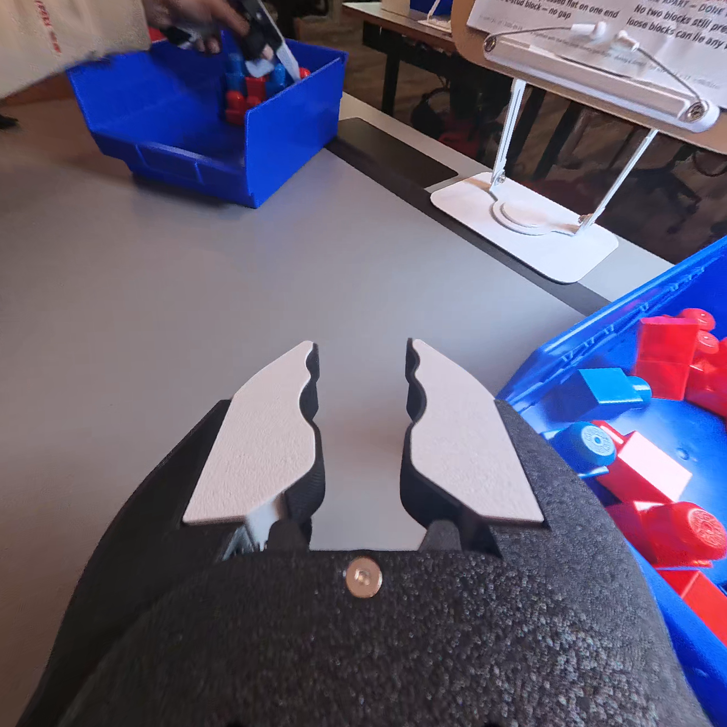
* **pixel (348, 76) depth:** 3.11 meters
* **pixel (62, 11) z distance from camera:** 0.28 meters
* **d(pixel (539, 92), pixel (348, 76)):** 2.47 meters
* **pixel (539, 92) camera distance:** 1.51 meters
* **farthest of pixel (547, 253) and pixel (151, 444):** pixel (547, 253)
